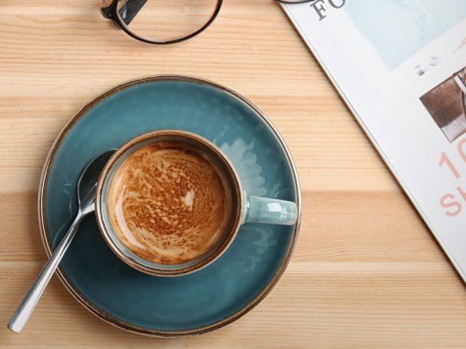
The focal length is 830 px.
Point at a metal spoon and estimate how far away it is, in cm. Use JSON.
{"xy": [60, 251], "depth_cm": 40.8}
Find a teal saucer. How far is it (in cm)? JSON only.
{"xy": [204, 284], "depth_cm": 42.1}
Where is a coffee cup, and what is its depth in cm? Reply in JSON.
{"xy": [176, 204], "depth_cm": 40.8}
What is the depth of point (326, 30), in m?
0.43
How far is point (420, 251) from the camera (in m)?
0.43
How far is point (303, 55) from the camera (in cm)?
43.3
